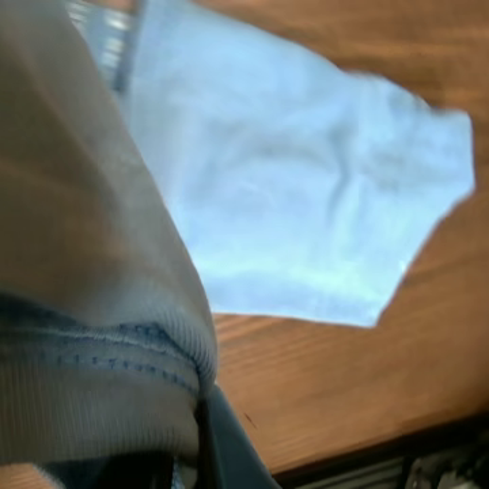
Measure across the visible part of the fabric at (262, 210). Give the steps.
Physical size ≈ 15.7 cm
Endpoints: (222, 312), (323, 58)
Apparent size = √((323 - 222)² + (312 - 58)²) = 273 px
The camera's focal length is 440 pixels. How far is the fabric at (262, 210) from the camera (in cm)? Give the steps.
Depth = focal length · physical size / apparent size = 440 · 15.7 / 273 = 25.3 cm
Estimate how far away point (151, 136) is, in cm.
23.1
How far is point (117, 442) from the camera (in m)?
0.07
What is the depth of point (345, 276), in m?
0.29
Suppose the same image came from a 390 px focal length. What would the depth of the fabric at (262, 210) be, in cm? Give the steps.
Depth = focal length · physical size / apparent size = 390 · 15.7 / 273 = 22.4 cm
